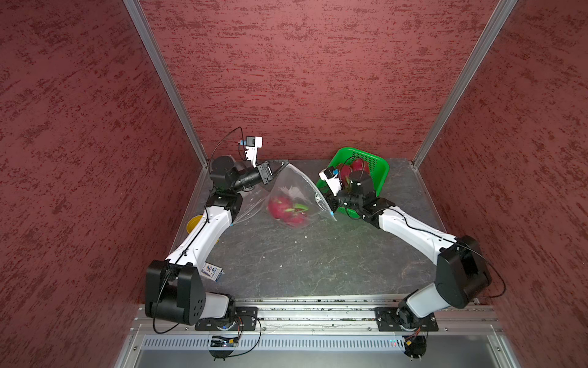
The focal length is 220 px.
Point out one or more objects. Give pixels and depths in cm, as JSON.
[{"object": "aluminium rail frame", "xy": [296, 323], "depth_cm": 75.2}]
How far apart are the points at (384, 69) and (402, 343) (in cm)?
98.1
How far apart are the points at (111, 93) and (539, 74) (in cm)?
124.1
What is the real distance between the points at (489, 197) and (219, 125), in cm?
116.3
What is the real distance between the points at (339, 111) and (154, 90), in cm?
75.6
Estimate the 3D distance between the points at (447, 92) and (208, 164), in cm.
122.7
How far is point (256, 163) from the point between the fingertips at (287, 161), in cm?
10.3
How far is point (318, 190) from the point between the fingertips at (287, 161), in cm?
13.9
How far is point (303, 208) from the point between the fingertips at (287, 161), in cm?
20.8
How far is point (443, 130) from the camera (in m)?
1.05
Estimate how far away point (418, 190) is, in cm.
112.4
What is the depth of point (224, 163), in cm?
58.0
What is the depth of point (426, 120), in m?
1.06
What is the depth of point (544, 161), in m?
0.62
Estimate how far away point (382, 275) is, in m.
0.85
